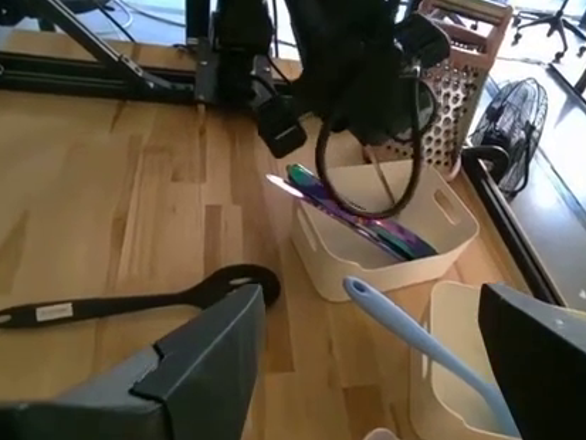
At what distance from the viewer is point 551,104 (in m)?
2.944

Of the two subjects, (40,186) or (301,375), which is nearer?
(301,375)

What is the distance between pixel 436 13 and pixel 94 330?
0.536 metres

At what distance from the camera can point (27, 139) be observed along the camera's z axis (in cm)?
63.2

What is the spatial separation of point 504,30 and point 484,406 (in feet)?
1.452

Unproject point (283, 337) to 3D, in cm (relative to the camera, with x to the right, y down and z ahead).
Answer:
(-0.9, 12.0, 47.6)

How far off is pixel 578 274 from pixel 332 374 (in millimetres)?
1770

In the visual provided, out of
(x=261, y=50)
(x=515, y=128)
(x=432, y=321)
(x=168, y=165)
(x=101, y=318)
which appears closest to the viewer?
(x=432, y=321)

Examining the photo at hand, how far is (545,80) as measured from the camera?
3175 millimetres

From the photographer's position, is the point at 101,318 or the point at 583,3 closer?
the point at 101,318

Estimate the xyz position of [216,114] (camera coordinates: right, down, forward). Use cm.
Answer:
(-11.8, -16.6, 73.9)

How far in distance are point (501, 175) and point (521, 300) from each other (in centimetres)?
73.1

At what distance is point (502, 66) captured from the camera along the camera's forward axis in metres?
3.261

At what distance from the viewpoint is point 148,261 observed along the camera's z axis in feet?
1.705

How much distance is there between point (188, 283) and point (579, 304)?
67.71 inches

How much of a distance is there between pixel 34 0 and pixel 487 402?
720mm

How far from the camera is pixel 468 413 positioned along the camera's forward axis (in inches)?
16.13

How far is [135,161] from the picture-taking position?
2.081ft

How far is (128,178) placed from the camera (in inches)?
23.94

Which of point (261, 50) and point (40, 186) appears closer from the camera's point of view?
point (40, 186)

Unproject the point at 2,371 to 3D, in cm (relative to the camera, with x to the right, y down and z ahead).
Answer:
(-24.9, 13.0, 41.7)

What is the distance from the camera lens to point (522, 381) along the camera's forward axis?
0.084 metres

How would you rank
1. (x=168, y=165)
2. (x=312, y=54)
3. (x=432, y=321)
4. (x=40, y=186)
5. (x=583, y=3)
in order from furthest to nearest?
(x=583, y=3) > (x=168, y=165) > (x=40, y=186) > (x=432, y=321) > (x=312, y=54)
